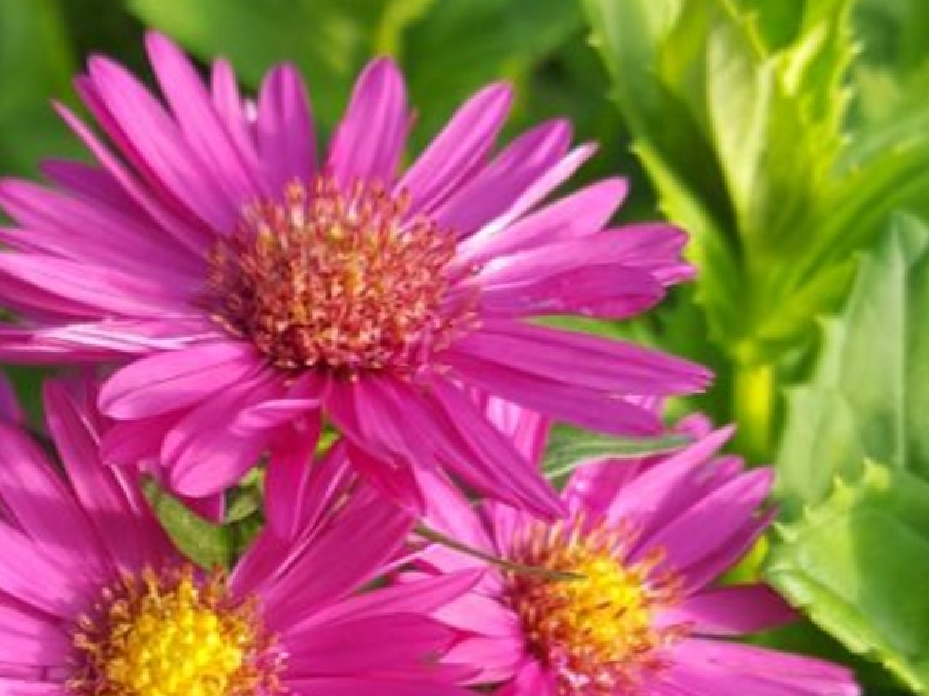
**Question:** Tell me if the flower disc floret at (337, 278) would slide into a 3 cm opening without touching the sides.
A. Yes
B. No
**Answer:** A

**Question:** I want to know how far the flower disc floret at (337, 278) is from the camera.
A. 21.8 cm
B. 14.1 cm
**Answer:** B

